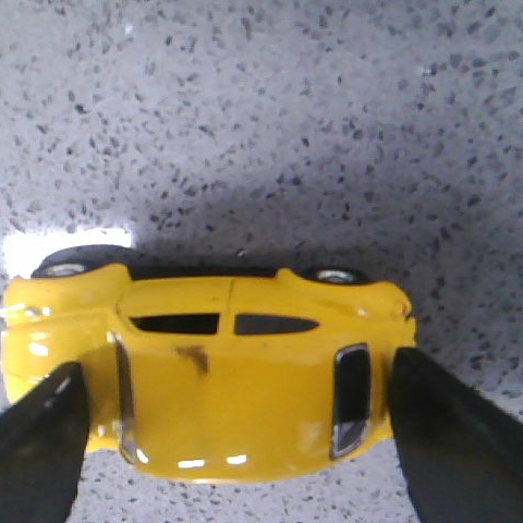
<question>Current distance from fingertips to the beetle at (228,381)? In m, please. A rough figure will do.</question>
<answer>0.01 metres</answer>
